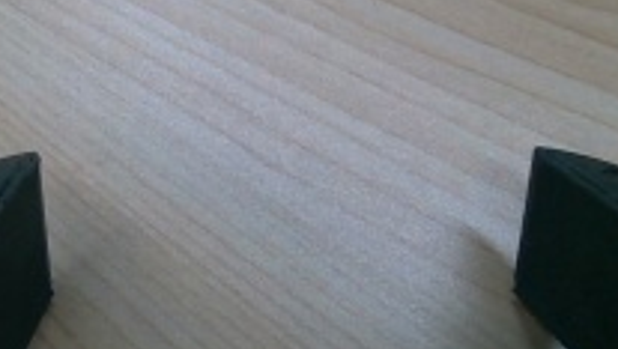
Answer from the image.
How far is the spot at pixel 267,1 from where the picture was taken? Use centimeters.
The camera is 13.1 centimeters from the spot at pixel 267,1.
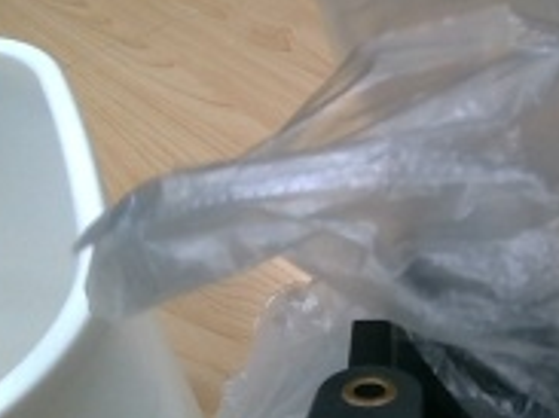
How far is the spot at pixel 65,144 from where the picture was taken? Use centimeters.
The camera is 14.7 centimeters from the spot at pixel 65,144.
